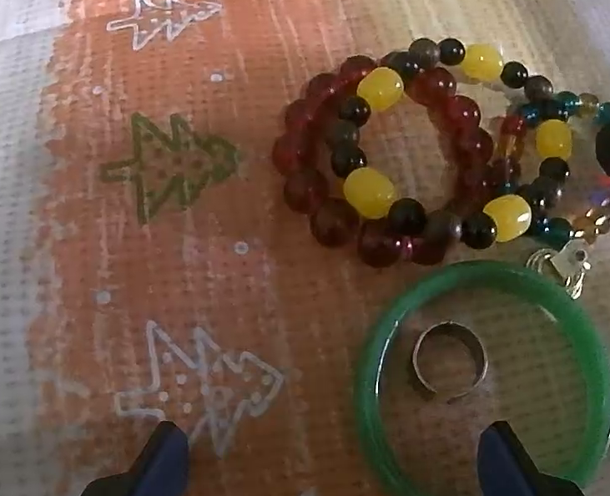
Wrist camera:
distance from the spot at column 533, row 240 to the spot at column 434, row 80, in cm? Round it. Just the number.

6

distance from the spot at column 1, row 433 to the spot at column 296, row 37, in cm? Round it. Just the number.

16

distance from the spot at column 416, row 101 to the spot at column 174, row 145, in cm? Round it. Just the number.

8

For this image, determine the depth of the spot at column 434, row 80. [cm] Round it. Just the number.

16

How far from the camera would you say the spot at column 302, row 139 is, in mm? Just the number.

149

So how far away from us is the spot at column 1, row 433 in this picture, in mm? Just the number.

110

